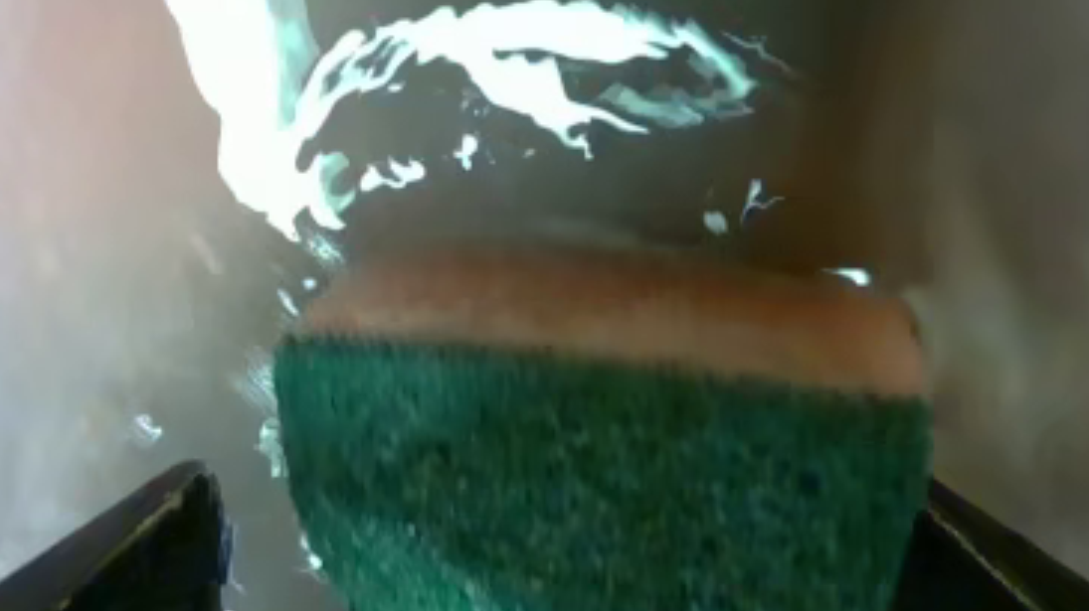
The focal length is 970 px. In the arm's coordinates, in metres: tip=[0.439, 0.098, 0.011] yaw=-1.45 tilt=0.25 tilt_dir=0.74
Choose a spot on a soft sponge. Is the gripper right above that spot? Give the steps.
Soft sponge: pixel (598, 496)
Spot straight below the gripper: (541, 518)
Error right in the picture ≈ 0.006 m
Error up in the picture ≈ 0.009 m
Picture right, in the arm's axes = (cos(yaw), sin(yaw)) = (cos(-1.45), sin(-1.45)) = (0.121, -0.993)
Picture up, in the arm's axes = (-sin(yaw), cos(yaw)) = (0.993, 0.121)
Move = error right × picture right + error up × picture up = 0.006 × (0.121, -0.993) + 0.009 × (0.993, 0.121) = (0.010, -0.005) m
Target = tip + move = (0.439, 0.098) + (0.010, -0.005) = (0.449, 0.093) m
Length of the move = √(0.010² + (-0.005)²) = 0.011 m
Lined up (within 0.02 m)? 0.011 < 0.02, so yes
